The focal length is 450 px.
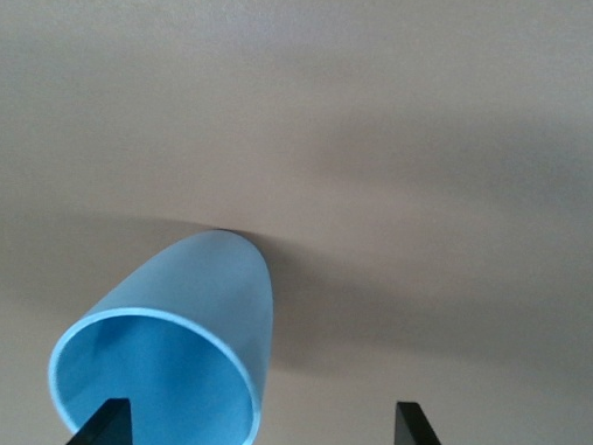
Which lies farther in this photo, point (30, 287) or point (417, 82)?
point (30, 287)

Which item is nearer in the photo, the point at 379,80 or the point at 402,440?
the point at 402,440

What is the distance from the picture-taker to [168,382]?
0.214 meters

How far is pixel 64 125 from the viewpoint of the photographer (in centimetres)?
23.6

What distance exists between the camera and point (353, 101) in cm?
22.0

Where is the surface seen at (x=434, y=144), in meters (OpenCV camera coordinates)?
(0.068, -0.038, 0.223)

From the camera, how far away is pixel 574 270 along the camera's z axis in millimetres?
240

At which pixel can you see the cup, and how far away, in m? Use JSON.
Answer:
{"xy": [173, 361], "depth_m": 0.224}

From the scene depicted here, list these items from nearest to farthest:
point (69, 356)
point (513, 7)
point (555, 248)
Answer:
point (69, 356), point (513, 7), point (555, 248)

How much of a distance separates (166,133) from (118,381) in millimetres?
122

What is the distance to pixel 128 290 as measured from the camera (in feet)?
0.548

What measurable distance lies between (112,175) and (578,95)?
9.21 inches

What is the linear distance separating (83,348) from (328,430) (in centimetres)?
18.3

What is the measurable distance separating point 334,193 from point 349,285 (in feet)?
0.180

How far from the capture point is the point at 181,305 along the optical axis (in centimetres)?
15.4

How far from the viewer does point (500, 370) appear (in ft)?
0.872

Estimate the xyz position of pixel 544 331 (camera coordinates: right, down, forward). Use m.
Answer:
(0.142, 0.062, 0.254)

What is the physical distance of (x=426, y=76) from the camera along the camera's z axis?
0.698 ft
